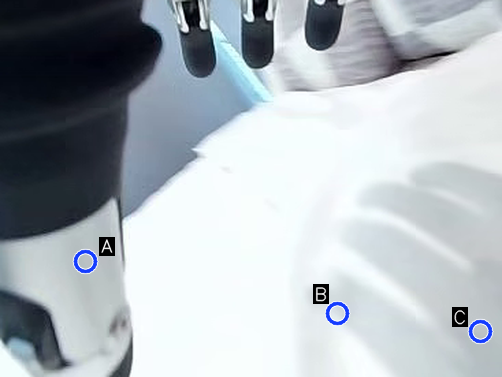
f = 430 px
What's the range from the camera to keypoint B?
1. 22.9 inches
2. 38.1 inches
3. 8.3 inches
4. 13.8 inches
3. 8.3 inches

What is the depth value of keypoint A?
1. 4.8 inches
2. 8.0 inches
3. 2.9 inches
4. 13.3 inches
3. 2.9 inches

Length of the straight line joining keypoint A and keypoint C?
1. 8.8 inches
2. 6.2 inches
2. 6.2 inches

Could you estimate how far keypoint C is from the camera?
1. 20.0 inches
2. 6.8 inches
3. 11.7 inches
2. 6.8 inches

